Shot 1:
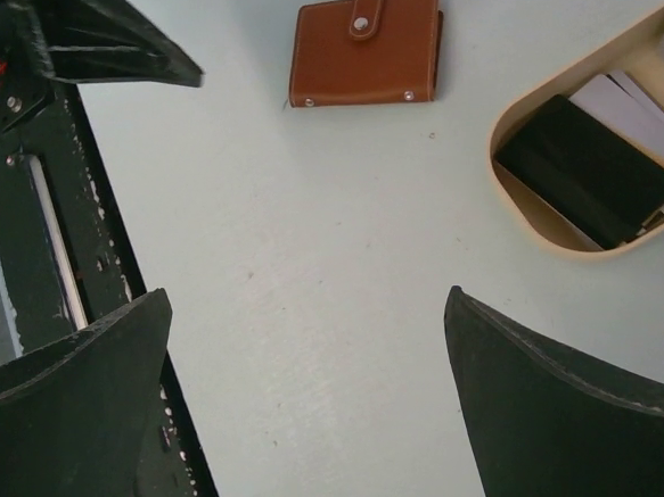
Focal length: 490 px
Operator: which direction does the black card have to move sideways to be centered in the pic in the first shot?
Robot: Left.
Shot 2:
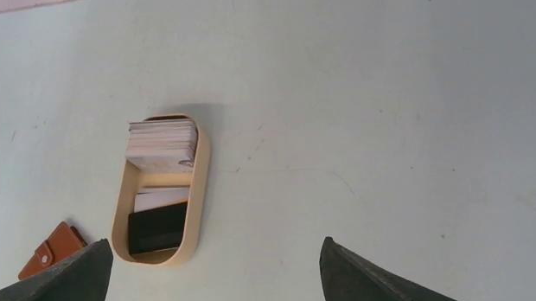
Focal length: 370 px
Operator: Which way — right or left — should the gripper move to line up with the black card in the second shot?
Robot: Left.
